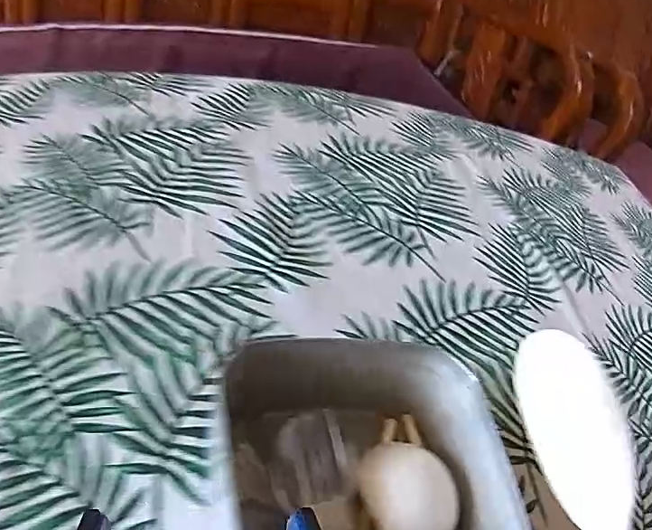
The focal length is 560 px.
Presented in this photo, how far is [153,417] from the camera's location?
0.813ft

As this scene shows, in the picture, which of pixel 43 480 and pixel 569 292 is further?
pixel 569 292

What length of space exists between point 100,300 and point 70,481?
115 millimetres

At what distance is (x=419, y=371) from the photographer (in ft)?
0.857

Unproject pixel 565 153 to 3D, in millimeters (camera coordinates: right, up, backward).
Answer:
(342, 169, -728)

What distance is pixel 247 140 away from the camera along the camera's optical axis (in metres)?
0.480

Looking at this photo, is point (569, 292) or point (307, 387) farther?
point (569, 292)

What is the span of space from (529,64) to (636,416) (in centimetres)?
71.8

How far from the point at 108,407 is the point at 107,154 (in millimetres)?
244

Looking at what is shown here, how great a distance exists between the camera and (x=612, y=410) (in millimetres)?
139

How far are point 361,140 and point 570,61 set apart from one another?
48.0 centimetres

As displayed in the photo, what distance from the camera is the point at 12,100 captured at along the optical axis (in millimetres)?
463

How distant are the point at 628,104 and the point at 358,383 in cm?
82.8

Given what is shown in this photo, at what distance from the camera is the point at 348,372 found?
25.4 cm

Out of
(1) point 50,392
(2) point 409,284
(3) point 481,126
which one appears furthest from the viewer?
(3) point 481,126

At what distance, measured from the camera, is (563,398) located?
15.0cm

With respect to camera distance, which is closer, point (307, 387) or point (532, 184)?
point (307, 387)

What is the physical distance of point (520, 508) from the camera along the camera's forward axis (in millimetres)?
206

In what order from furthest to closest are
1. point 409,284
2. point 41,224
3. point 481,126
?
1. point 481,126
2. point 409,284
3. point 41,224

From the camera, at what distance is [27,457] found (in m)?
0.211

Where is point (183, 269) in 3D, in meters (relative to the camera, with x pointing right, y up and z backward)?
(-0.086, -0.002, -0.332)

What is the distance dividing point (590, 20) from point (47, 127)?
4.686ft

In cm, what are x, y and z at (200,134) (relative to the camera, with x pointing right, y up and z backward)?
(-10.4, 11.7, -47.1)
